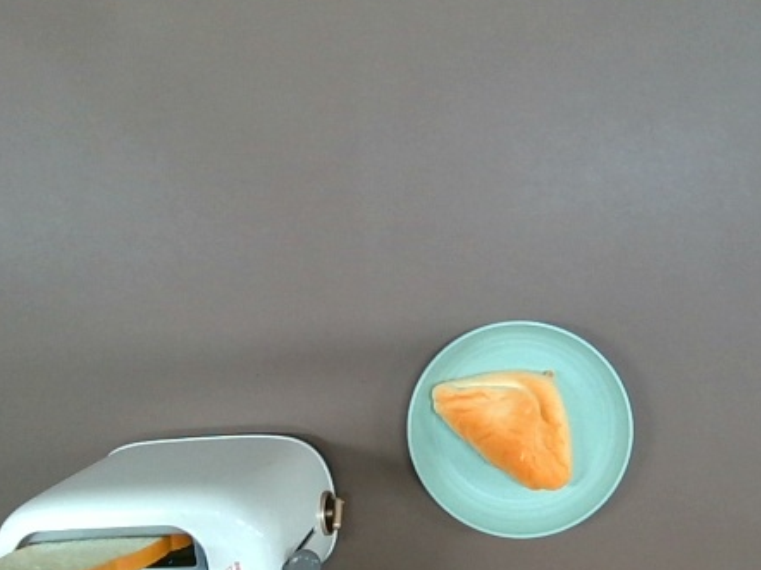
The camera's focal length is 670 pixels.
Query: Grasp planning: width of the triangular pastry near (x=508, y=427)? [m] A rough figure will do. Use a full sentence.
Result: The triangular pastry near (x=508, y=427) measures 0.09 m across.
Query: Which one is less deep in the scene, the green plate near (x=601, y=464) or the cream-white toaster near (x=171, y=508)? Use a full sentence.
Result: Comparing how far the green plate near (x=601, y=464) and the cream-white toaster near (x=171, y=508) are from the camera, the nearer is the cream-white toaster.
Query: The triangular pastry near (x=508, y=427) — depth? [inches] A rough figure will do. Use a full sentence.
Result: From the viewpoint of this photo, the triangular pastry near (x=508, y=427) is 22 in away.
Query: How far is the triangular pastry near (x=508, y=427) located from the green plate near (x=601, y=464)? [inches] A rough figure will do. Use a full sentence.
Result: From the triangular pastry near (x=508, y=427) to the green plate near (x=601, y=464) it is 4 in.
